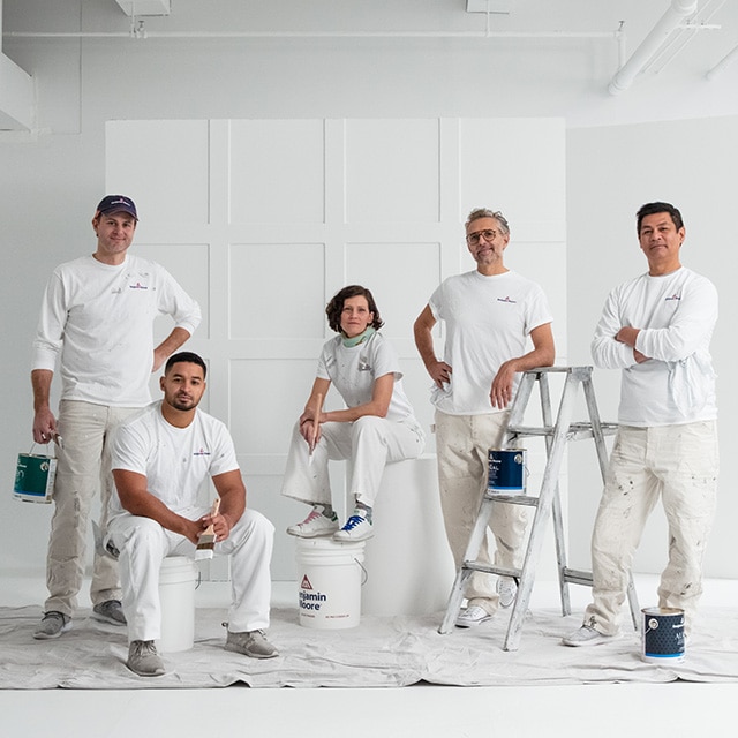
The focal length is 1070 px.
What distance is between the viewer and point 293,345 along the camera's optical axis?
5680mm

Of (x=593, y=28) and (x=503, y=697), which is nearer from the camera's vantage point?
(x=503, y=697)

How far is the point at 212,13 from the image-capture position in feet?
21.4

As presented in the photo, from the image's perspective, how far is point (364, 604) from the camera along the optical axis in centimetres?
470

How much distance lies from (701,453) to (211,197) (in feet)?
9.88

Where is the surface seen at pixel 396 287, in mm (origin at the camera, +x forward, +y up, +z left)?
(5695, 434, -145)

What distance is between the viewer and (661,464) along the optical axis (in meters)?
3.89

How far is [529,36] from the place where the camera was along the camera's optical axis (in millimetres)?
6469

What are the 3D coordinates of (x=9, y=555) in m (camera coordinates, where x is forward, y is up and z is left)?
(6.42, -1.12, 2.16)

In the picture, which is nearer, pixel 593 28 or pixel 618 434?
pixel 618 434

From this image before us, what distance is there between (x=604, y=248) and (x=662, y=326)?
7.42 feet

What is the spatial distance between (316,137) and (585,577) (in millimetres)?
2766

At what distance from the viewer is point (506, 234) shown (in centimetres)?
449

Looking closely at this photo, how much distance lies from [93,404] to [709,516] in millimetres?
2457

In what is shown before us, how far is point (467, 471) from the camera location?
452 cm

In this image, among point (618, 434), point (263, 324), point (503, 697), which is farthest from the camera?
point (263, 324)

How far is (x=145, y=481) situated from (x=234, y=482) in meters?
0.33

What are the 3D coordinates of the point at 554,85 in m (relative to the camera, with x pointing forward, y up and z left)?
(6.51, 1.73, -1.13)

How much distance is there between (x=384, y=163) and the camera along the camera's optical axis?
18.7 ft

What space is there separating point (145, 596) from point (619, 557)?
5.68ft

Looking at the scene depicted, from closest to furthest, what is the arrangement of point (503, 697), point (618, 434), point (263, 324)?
point (503, 697), point (618, 434), point (263, 324)

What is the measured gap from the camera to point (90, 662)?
12.3 ft
